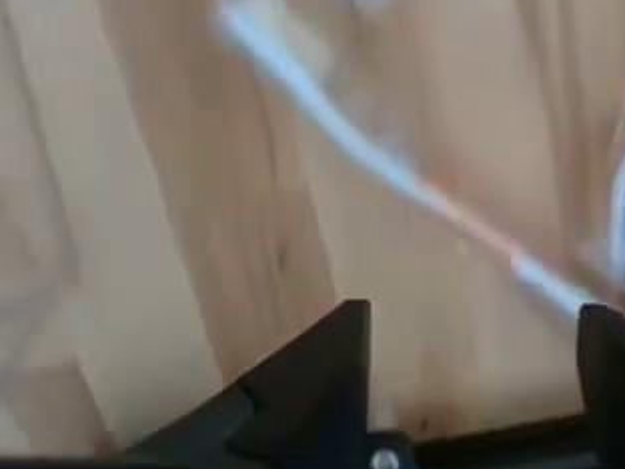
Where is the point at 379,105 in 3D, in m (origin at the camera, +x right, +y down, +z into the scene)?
(0.019, -0.037, 0.185)

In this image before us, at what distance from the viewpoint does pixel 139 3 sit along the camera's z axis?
0.590 feet

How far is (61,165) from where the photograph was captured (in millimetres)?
199

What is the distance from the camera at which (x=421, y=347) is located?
21.5cm

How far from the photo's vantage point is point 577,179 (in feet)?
0.618

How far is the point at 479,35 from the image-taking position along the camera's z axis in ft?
0.573

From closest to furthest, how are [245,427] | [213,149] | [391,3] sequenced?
[245,427] → [391,3] → [213,149]

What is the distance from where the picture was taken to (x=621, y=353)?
8.1cm

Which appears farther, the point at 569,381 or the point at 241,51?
the point at 569,381

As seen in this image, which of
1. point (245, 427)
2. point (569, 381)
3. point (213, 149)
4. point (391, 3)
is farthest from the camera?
point (569, 381)

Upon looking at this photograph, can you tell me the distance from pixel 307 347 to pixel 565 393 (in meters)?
0.163

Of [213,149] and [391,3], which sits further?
[213,149]

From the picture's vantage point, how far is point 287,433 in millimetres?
65

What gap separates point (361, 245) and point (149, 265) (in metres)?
0.065

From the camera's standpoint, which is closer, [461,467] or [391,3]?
[391,3]

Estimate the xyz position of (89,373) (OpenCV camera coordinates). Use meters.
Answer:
(-0.072, 0.045, 0.227)

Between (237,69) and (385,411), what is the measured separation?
4.87 inches

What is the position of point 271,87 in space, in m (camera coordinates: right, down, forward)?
(-0.011, -0.041, 0.185)

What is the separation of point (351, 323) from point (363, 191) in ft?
0.340

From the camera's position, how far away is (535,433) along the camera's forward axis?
22.1 centimetres

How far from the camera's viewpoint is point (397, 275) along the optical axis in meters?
0.206

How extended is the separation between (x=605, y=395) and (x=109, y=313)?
0.549ft

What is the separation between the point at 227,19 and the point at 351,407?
0.124 m
